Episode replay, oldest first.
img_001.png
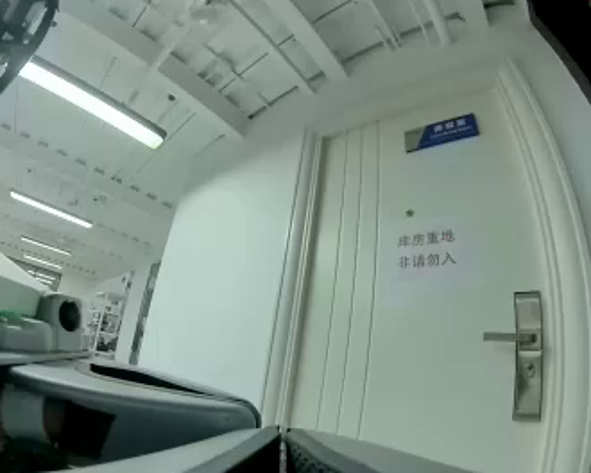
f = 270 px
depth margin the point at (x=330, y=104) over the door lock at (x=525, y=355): 95.4 cm
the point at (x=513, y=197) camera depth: 72.1 cm
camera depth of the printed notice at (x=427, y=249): 82.9 cm
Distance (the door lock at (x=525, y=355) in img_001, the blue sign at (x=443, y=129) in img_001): 84.7 cm
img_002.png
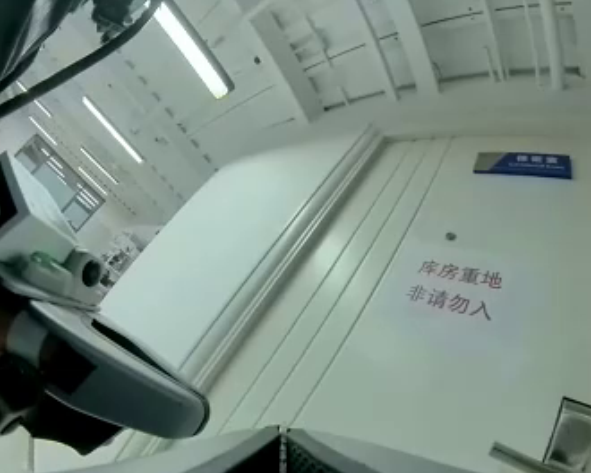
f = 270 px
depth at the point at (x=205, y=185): 208.7 cm
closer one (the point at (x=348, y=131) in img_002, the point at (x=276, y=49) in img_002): the point at (x=348, y=131) in img_002
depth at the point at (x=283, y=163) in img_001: 147.5 cm
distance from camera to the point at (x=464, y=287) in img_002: 51.2 cm
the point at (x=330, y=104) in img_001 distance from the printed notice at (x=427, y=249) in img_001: 101.9 cm
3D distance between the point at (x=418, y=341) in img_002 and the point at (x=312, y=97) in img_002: 178.3 cm
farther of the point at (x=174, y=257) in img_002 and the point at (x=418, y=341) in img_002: the point at (x=174, y=257) in img_002
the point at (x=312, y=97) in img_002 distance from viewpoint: 183.2 cm
